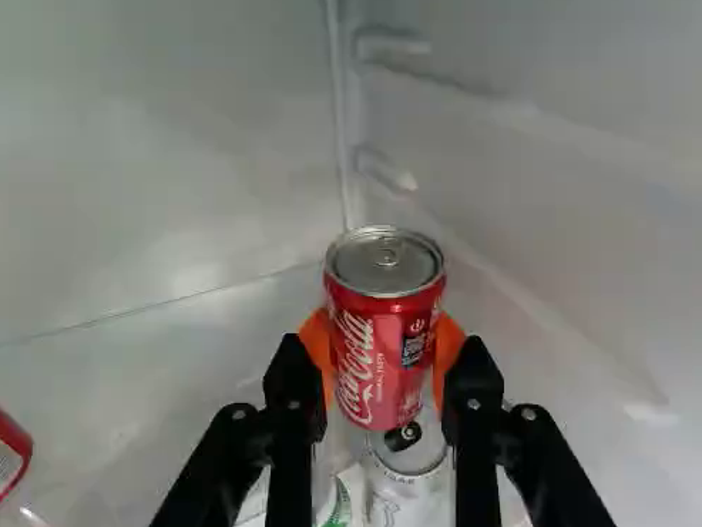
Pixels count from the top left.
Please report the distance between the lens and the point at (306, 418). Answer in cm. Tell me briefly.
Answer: The camera sees the point at (306, 418) at a depth of 12 cm.
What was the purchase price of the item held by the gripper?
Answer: The photo cannot show that.
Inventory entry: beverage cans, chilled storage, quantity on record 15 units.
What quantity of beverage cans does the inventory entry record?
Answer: The inventory entry records a quantity of 15 units.
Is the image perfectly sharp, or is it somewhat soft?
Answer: It is somewhat soft.
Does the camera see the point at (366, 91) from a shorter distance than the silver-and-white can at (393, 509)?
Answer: no
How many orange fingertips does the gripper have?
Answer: Two orange fingertips.
